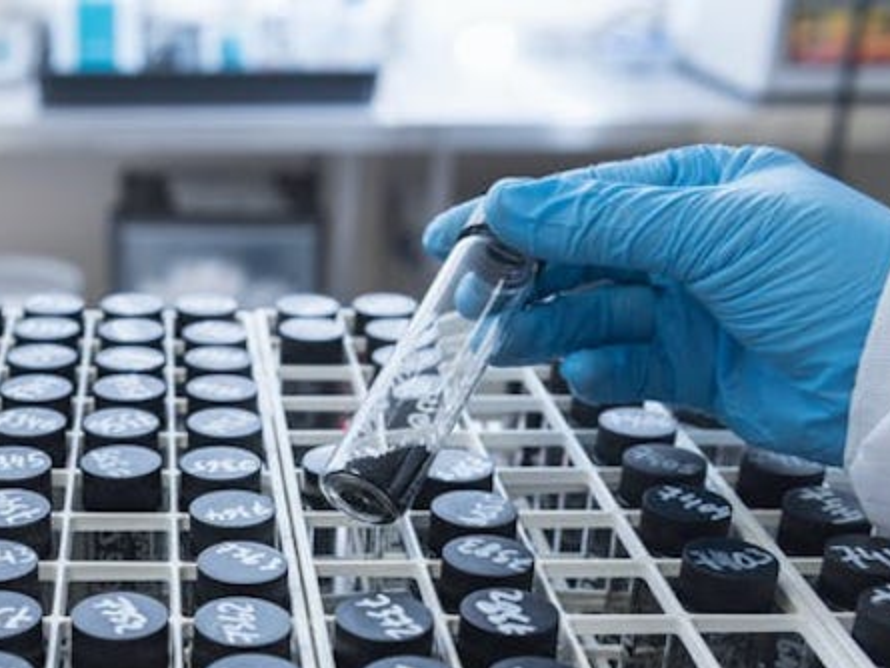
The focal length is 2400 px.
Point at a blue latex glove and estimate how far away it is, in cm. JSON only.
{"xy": [701, 287], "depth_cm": 69.3}
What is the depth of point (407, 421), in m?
0.69
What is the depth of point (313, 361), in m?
0.79
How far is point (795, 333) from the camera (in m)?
0.69
